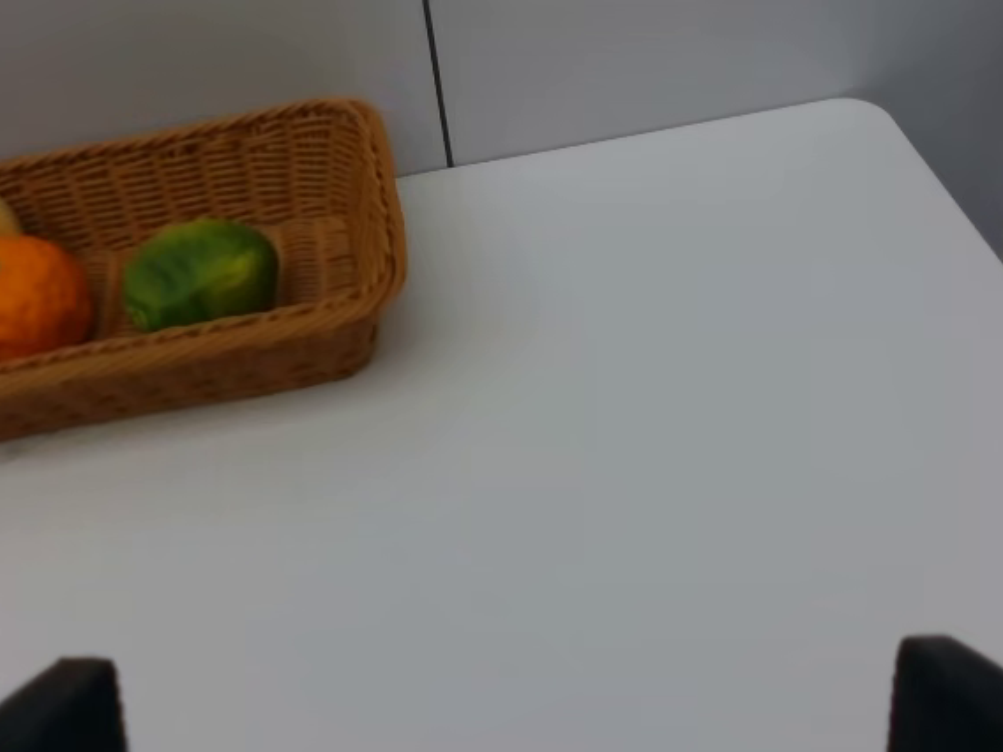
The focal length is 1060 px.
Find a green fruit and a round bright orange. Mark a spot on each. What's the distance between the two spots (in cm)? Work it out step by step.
Green fruit: pixel (202, 272), depth ~ 52.8 cm
Round bright orange: pixel (15, 299), depth ~ 53.5 cm
Difference across the image ~ 9.5 cm
Depth difference = 53.5 - 52.8 = 0.7 cm
Total distance = sqrt(difference across the image**2 + depth difference**2) = sqrt(9.5**2 + 0.7**2) = 9.5 cm
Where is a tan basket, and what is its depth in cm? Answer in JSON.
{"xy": [301, 172], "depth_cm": 63.8}
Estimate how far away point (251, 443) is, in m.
0.534
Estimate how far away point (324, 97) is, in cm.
62.0
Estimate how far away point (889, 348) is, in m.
0.527
